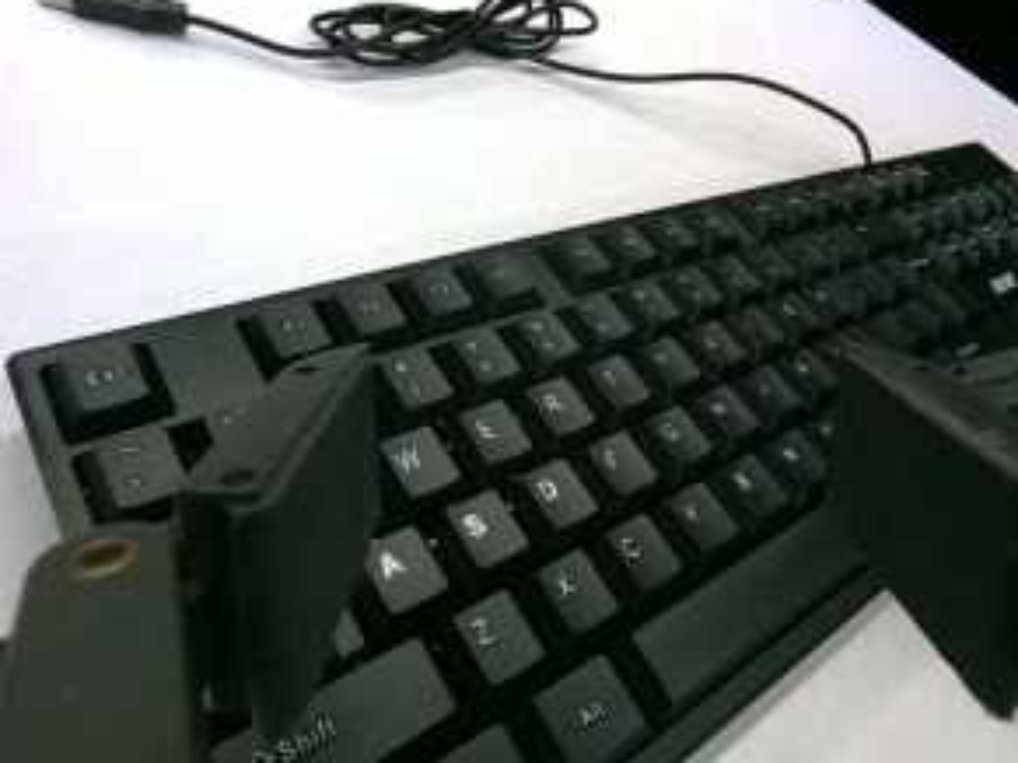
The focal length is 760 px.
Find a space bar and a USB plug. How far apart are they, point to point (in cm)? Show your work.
Space bar: at (701, 638), depth ≈ 15.2 cm
USB plug: at (96, 1), depth ≈ 25.4 cm
Offset in the image plane ≈ 25.3 cm
Depth offset = 25.4 - 15.2 = 10.2 cm
Straight-line distance = sqrt(offset in the image plane^2 + depth offset^2) = sqrt(25.3^2 + 10.2^2) = 27.3 cm
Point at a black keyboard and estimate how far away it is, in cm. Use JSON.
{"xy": [613, 568], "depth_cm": 15.8}
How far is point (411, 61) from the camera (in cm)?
29.8
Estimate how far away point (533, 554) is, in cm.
15.4
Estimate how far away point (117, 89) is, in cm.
23.8
